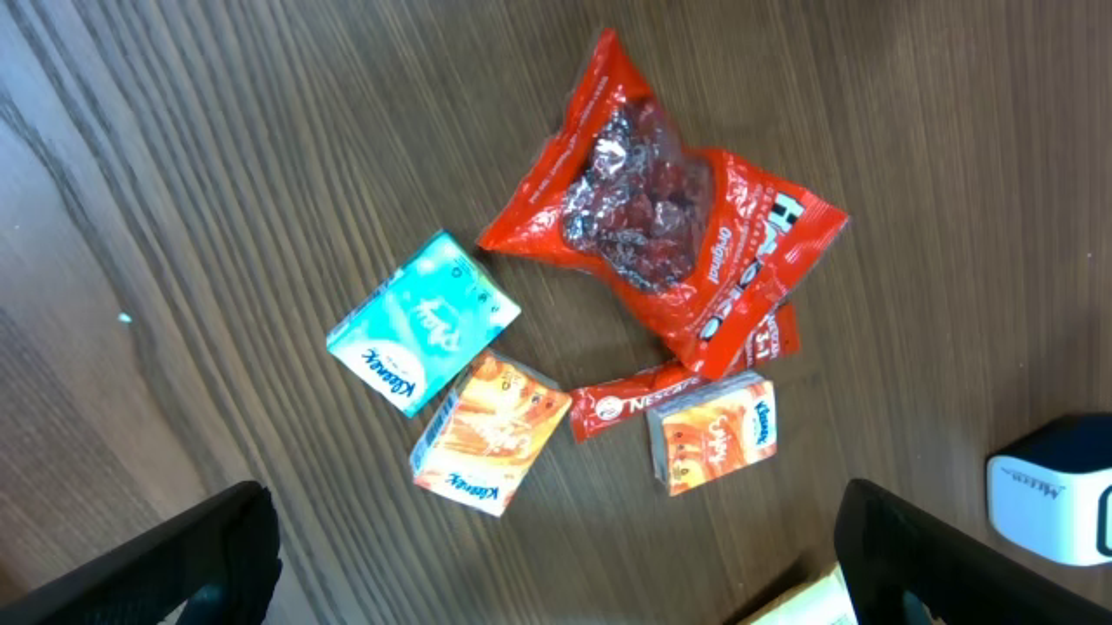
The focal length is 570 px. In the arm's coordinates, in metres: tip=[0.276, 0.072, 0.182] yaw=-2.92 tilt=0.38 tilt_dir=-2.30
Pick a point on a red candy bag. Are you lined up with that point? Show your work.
Red candy bag: pixel (635, 209)
Where the gripper would land: (437, 302)
Offset right in the image ≈ 0.091 m
Offset up in the image ≈ 0.041 m
Image right, in the arm's axes = (cos(yaw), sin(yaw)) = (cos(-2.92), sin(-2.92)) = (-0.976, -0.220)
Image up, in the arm's axes = (-sin(yaw), cos(yaw)) = (0.220, -0.976)
Move = offset right · image right + offset up · image up = 0.091 · (-0.976, -0.220) + 0.041 · (0.220, -0.976) = (-0.080, -0.060) m
Target = tip + move = (0.276, 0.072) + (-0.080, -0.060) = (0.196, 0.012) m
Distance to move = √((-0.080)² + (-0.060)²) = 0.100 m
Lined up (within 0.02 m)? 0.100 ≥ 0.02, so no
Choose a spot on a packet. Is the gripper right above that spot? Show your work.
Packet: pixel (504, 407)
Where the gripper would land: (437, 302)
Offset right in the image ≈ 0.031 m
Offset up in the image ≈ -0.054 m
Image right, in the arm's axes = (cos(yaw), sin(yaw)) = (cos(-2.92), sin(-2.92)) = (-0.976, -0.220)
Image up, in the arm's axes = (-sin(yaw), cos(yaw)) = (0.220, -0.976)
Move = offset right · image right + offset up · image up = 0.031 · (-0.976, -0.220) + (-0.054) · (0.220, -0.976) = (-0.042, 0.046) m
Target = tip + move = (0.276, 0.072) + (-0.042, 0.046) = (0.234, 0.118) m
Distance to move = √((-0.042)² + 0.046²) = 0.062 m
Lined up (within 0.02 m)? 0.062 ≥ 0.02, so no
